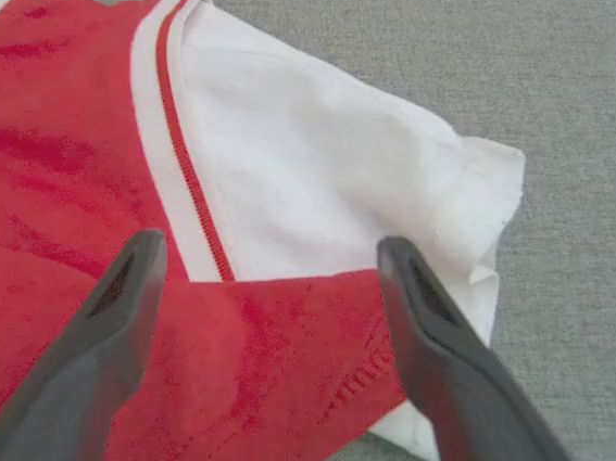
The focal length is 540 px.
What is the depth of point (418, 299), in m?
0.088
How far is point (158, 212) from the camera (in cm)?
15.5
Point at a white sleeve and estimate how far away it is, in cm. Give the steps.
Location: (334, 169)
Edge pixels: (184, 121), (494, 270)
Size in pixels = √((494 − 184)² + (270 − 121)²) = 344 px
Real size ≈ 10.1 cm
Distance = focal length × real size / size in pixels = 540 × 10.1 / 344 = 15.9 cm
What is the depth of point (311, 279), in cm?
14.3
